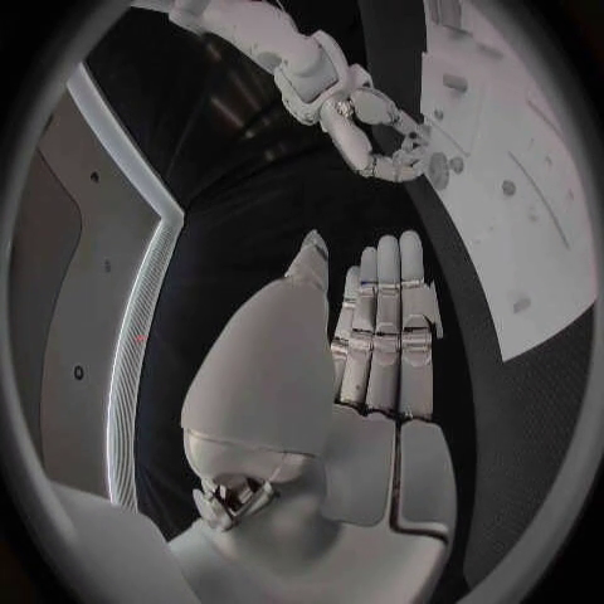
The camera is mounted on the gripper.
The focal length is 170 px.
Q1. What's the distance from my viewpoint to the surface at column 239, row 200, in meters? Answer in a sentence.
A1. From the lens, the surface at column 239, row 200 is about 1.304 meters away.

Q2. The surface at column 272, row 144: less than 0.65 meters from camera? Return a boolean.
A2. false

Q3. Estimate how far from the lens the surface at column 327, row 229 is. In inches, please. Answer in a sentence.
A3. The camera is separated from the surface at column 327, row 229 by 37.9 inches.

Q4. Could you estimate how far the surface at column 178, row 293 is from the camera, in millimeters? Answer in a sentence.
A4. The surface at column 178, row 293 lies at roughly 1115 millimeters from the camera.

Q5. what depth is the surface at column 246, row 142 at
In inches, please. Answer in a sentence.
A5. Measured from the camera, the surface at column 246, row 142 is 46.0 inches away.

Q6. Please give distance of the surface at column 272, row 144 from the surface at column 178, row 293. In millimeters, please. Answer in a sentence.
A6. A straight line from the surface at column 272, row 144 to the surface at column 178, row 293 would be 1254 millimeters long.

